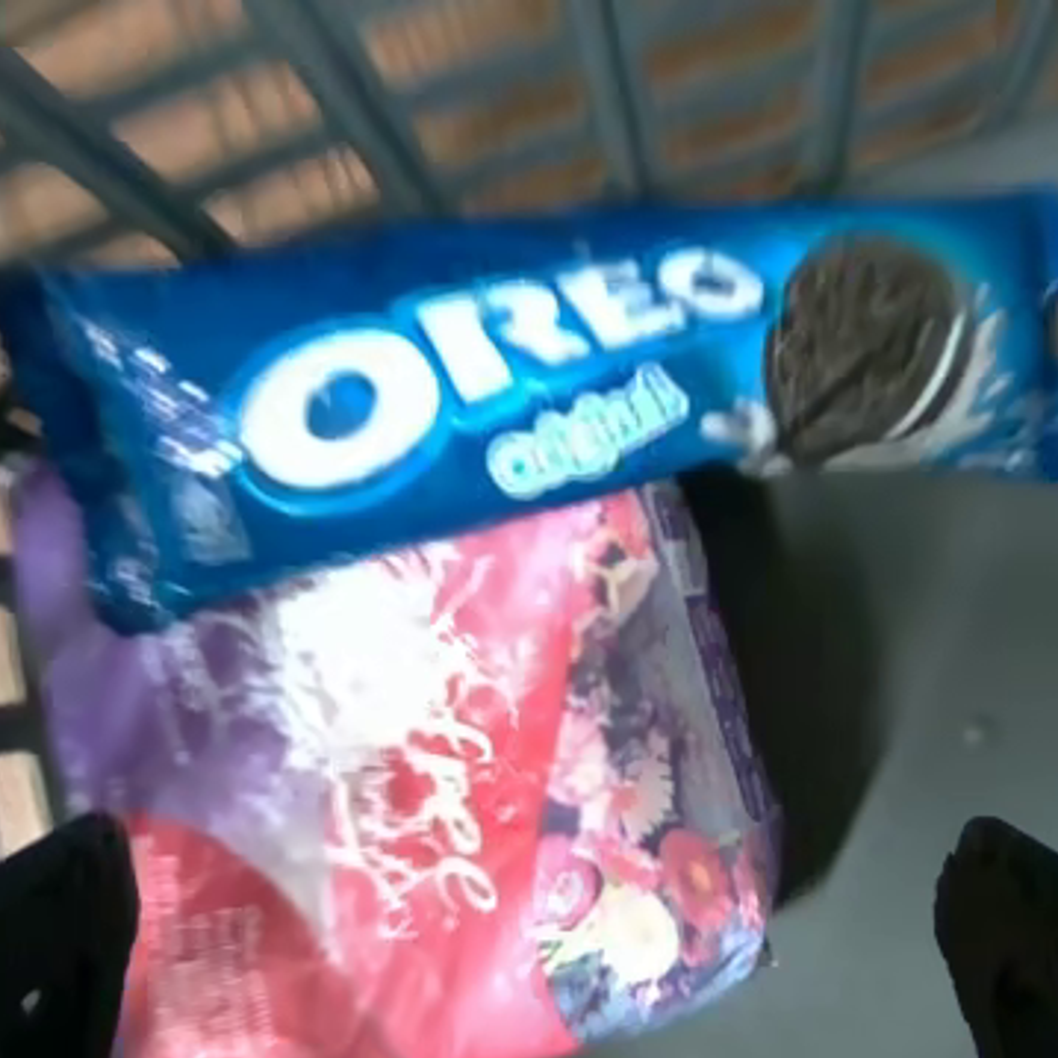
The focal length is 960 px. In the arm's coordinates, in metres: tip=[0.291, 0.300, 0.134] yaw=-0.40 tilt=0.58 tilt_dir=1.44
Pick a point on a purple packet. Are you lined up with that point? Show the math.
Purple packet: pixel (437, 770)
Going straight down, the gripper lands at: (591, 775)
Gap right in the image ≈ -0.025 m
Gap up in the image ≈ 0.000 m
Image right, in the arm's axes = (cos(yaw), sin(yaw)) = (cos(-0.40), sin(-0.40)) = (0.921, -0.389)
Image up, in the arm's axes = (-sin(yaw), cos(yaw)) = (0.389, 0.921)
Move = gap right · image right + gap up · image up = -0.025 · (0.921, -0.389) + 0.000 · (0.389, 0.921) = (-0.023, 0.010) m
Goal = tip + move = (0.291, 0.300) + (-0.023, 0.010) = (0.268, 0.310) m
Length of the move = √((-0.023)² + 0.010²) = 0.025 m
Lined up (within 0.02 m)? 0.025 ≥ 0.02, so no
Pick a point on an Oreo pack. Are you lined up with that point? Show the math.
Oreo pack: pixel (555, 372)
Going straight down, the gripper lands at: (591, 775)
Gap right in the image ≈ -0.004 m
Gap up in the image ≈ 0.063 m
Image right, in the arm's axes = (cos(yaw), sin(yaw)) = (cos(-0.40), sin(-0.40)) = (0.921, -0.389)
Image up, in the arm's axes = (-sin(yaw), cos(yaw)) = (0.389, 0.921)
Move = gap right · image right + gap up · image up = -0.004 · (0.921, -0.389) + 0.063 · (0.389, 0.921) = (0.021, 0.060) m
Goal = tip + move = (0.291, 0.300) + (0.021, 0.060) = (0.312, 0.360) m
Length of the move = √(0.021² + 0.060²) = 0.064 m
Lined up (within 0.02 m)? 0.064 ≥ 0.02, so no
